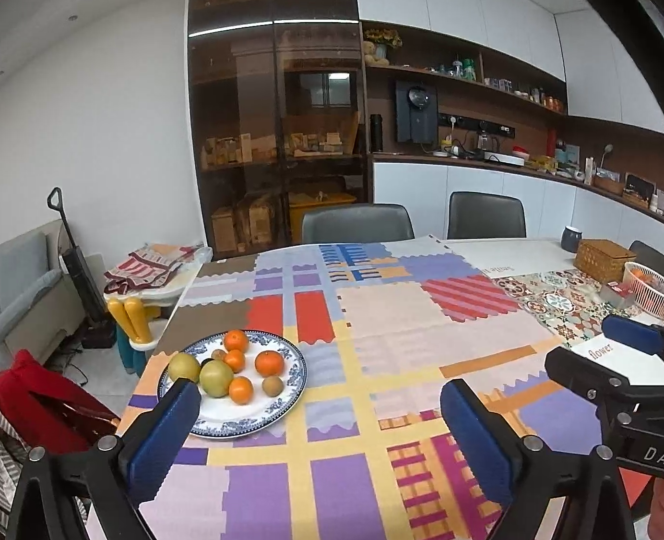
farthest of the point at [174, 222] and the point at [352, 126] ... point at [174, 222]
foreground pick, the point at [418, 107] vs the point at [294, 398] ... point at [294, 398]
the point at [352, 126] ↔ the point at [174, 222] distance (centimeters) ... 118
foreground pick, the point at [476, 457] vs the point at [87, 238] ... point at [476, 457]
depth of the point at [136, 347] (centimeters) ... 120
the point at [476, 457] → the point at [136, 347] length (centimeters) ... 154
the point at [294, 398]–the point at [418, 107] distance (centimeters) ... 171
